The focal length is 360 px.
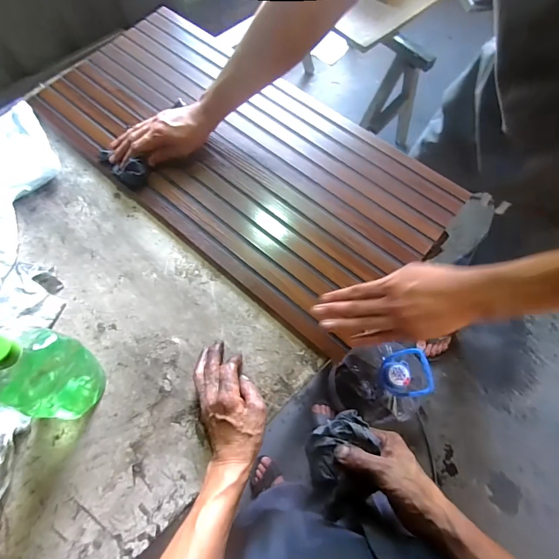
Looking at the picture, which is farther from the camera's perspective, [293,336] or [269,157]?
[269,157]

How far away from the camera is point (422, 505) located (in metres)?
0.377

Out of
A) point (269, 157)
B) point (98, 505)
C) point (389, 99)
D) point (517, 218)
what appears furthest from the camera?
point (389, 99)

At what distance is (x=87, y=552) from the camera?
43.0 centimetres

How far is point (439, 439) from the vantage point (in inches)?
47.49

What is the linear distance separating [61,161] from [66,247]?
0.178 meters

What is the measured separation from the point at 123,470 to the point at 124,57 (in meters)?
0.752

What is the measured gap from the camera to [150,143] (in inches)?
22.79

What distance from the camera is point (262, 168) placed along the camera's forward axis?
62.1 centimetres

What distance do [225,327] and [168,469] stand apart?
19.9cm

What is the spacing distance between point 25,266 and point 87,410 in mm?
242

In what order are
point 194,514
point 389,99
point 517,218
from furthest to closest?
point 389,99
point 517,218
point 194,514

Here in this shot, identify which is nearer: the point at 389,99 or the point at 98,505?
the point at 98,505

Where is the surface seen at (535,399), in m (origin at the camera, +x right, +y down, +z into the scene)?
(0.876, 0.410, 1.257)

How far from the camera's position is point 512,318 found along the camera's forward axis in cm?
132.7

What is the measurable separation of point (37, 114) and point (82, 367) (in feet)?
1.676

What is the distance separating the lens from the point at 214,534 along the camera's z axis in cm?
35.9

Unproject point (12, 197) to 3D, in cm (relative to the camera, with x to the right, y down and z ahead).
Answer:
(-45.1, -13.8, 58.5)

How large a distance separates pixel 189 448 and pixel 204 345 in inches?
5.38

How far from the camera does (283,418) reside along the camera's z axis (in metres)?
1.232

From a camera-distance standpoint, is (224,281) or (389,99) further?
(389,99)

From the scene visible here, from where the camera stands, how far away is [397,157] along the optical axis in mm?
632

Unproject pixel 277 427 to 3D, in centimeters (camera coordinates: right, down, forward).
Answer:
(-0.7, 50.1, 121.4)
